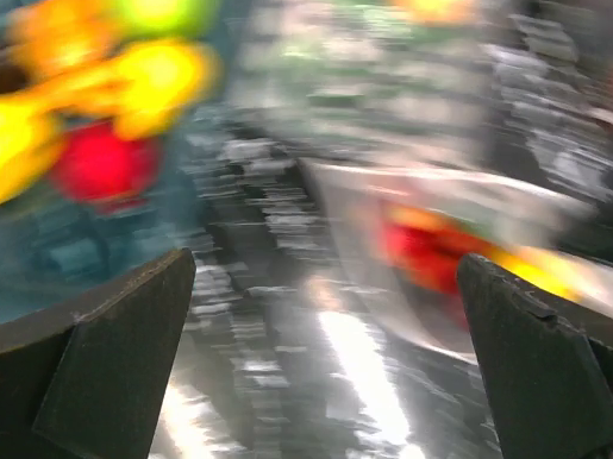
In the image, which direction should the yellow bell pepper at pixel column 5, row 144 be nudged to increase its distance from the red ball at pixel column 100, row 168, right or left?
left

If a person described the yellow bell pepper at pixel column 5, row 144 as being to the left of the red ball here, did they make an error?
no

